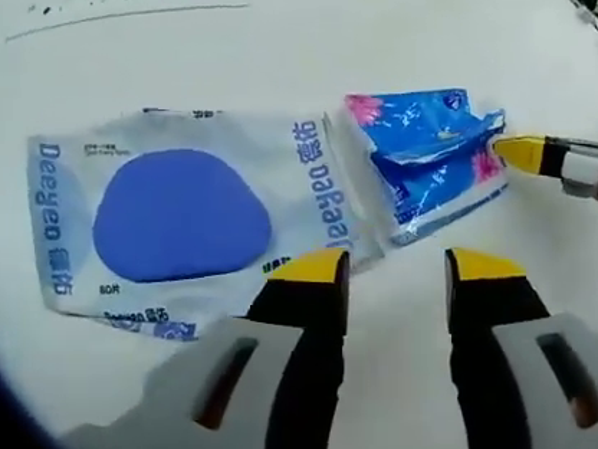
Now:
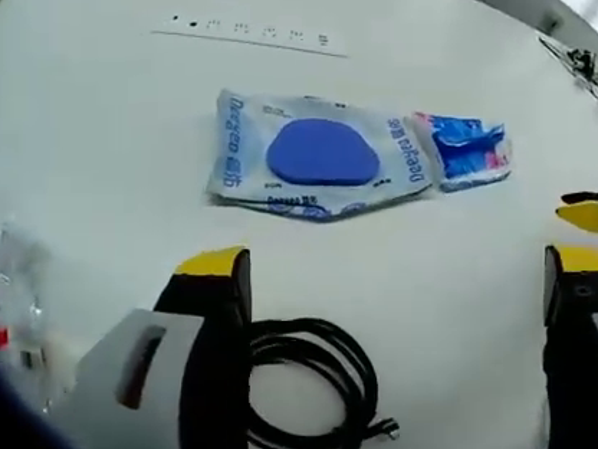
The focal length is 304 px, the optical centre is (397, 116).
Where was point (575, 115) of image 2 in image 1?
[584, 60]
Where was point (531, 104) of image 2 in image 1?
[534, 49]
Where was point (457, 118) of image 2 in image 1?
[428, 91]
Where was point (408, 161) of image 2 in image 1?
[326, 216]
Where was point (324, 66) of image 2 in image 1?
[203, 31]
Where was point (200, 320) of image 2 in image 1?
on the gripper
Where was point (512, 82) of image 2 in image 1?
[509, 18]
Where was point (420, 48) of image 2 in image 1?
out of view
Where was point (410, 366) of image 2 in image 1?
out of view
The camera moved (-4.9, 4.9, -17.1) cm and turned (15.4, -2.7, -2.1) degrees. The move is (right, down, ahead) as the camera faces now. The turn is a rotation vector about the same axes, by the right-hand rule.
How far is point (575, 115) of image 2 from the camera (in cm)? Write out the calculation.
Same point in image 1: (584, 60)
Lens distortion: too large to triangulate
Depth by eye ≈ 73.5 cm
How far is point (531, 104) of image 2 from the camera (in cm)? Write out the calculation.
Same point in image 1: (534, 49)
Lens distortion: too large to triangulate
Depth by eye ≈ 62.5 cm
